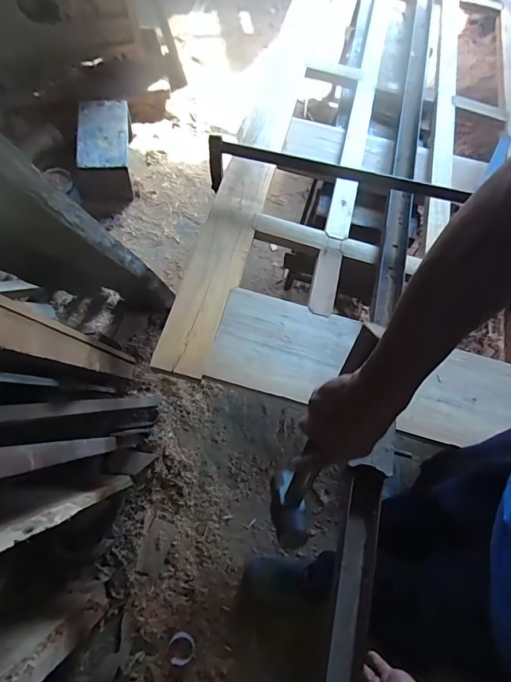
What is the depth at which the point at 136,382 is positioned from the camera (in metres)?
1.241

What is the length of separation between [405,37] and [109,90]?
127.4 centimetres

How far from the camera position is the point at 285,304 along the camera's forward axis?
2.687ft

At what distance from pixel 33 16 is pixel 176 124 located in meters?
0.632

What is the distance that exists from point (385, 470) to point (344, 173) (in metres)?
0.613

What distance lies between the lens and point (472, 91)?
187.4cm

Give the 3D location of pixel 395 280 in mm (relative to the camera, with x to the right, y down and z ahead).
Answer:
(304, -131, 871)

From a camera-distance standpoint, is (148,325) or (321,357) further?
(148,325)

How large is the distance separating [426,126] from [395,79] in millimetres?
263

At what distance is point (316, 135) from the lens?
110.9 cm

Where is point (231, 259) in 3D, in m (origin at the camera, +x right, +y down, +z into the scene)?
(-0.050, -0.172, 0.843)

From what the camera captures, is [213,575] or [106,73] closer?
[213,575]

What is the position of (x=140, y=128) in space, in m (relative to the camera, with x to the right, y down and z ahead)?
(-0.532, -0.983, 1.856)

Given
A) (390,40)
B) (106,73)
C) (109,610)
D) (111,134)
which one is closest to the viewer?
(109,610)

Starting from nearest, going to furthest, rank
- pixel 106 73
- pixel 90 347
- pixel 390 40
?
pixel 90 347 < pixel 390 40 < pixel 106 73

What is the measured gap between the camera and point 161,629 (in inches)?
41.60

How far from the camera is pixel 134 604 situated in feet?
3.473

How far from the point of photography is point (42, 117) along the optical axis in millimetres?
1818

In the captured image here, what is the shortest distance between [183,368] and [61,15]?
1646 millimetres

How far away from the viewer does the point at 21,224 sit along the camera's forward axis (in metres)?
0.700

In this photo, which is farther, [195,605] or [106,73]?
[106,73]

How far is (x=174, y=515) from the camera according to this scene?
3.738 feet

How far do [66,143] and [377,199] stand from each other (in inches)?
56.13
